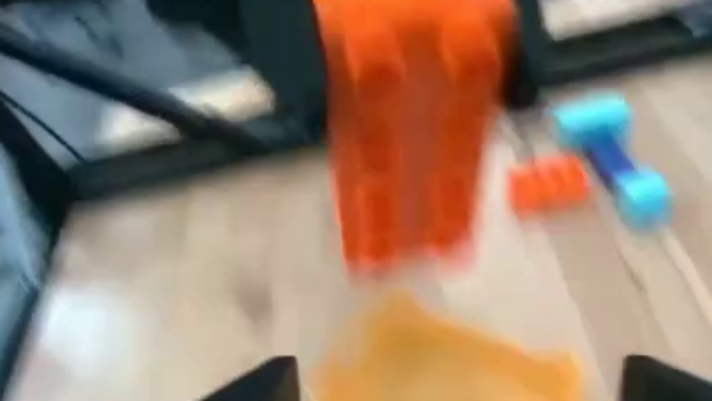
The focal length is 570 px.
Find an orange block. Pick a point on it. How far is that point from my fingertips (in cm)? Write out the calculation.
Where the fingertips would meet: pixel (464, 383), depth ≈ 10.9 cm
Orange block: pixel (417, 29), depth ≈ 8.8 cm
Forward = object depth − fingertip depth = 8.8 − 10.9 = -2.1 cm
Right of the fingertips ≈ -0.9 cm
Down from the fingertips ≈ -5.9 cm
Total distance = √(forward² + right² + down²) = √((-2.1)² + (-0.9)² + (-5.9)²) = 6.3 cm
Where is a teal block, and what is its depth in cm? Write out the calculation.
Pixel: (589, 116)
Opposite edges: (555, 126), (630, 114)
Apparent span = √((630 − 555)² + (126 − 114)²) = 76 px
Actual span ≈ 6.6 cm
Distance = focal length × actual span / apparent span = 570 × 6.6 / 76 = 49.5 cm
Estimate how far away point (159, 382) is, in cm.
44.8
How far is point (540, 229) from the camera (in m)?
0.474
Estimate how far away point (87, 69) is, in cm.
50.9
